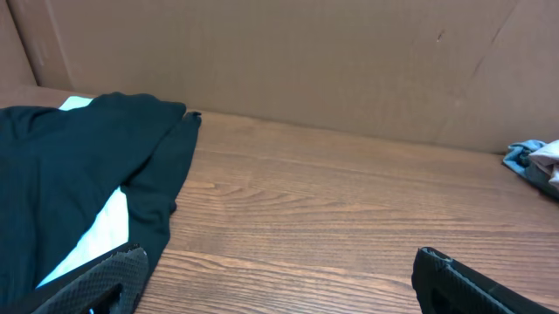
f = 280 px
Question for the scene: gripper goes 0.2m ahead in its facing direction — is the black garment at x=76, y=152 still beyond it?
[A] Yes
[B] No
A
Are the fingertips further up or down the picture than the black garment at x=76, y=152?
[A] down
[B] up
A
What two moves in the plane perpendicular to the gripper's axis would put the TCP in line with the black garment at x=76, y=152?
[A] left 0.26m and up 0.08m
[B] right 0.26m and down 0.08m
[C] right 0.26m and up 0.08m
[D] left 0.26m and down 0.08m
D
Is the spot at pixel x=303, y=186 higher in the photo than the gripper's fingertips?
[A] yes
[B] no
A
